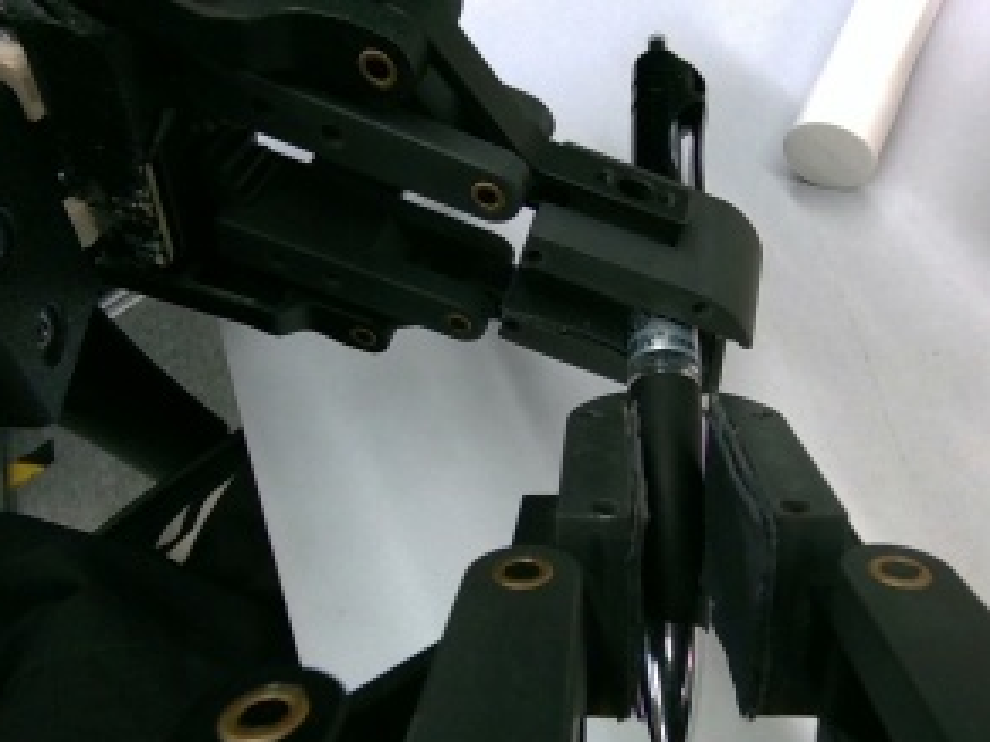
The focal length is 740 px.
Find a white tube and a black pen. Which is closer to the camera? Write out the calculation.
White tube: pixel (832, 143), depth ≈ 18.9 cm
Black pen: pixel (669, 89), depth ≈ 13.6 cm
Depths: 13.6 < 18.9
Closer to the camera: black pen
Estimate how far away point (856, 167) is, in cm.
19.4
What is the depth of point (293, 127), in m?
0.104
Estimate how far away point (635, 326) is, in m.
0.105
